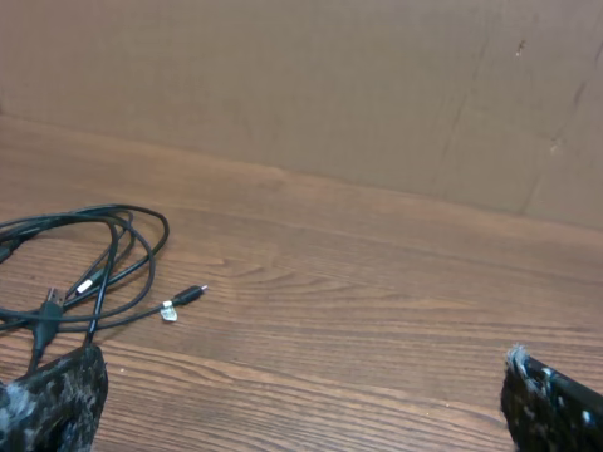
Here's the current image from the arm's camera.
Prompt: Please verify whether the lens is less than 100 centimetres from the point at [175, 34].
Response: yep

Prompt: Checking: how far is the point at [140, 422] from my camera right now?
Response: Close to 24.9 centimetres.

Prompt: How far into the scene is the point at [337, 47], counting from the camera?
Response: About 53.0 centimetres from the camera.

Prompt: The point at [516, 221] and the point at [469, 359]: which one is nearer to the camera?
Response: It looks like the point at [469, 359] is nearer.

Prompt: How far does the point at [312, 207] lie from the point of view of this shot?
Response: The depth is 52.7 centimetres.

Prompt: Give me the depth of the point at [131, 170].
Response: It's about 53.7 centimetres away.

